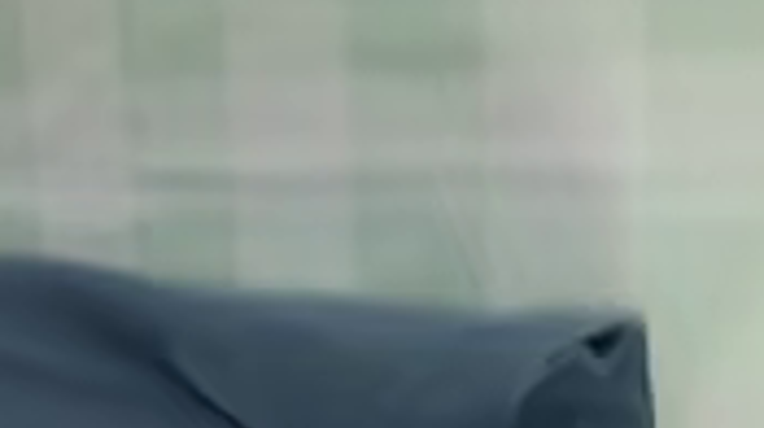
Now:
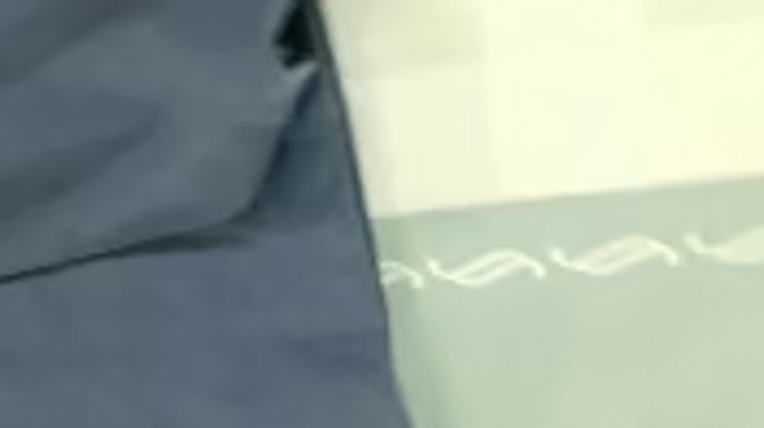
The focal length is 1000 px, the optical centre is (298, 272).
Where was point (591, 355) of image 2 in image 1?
out of view
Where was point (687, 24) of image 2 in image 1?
out of view
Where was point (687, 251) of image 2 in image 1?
out of view
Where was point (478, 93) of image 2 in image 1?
out of view
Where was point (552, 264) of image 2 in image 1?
out of view
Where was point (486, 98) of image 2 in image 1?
out of view
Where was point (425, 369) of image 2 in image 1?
out of view
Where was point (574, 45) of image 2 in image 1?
out of view
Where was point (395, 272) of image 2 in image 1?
out of view
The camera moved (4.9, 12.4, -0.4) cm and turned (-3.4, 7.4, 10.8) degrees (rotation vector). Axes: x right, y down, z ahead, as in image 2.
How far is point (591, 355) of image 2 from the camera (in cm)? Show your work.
Match in image 1: out of view, so can't triangulate
Estimated depth ~ 29.1 cm
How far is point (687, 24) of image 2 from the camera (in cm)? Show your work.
Match in image 1: out of view, so can't triangulate
Estimated depth ~ 25.0 cm
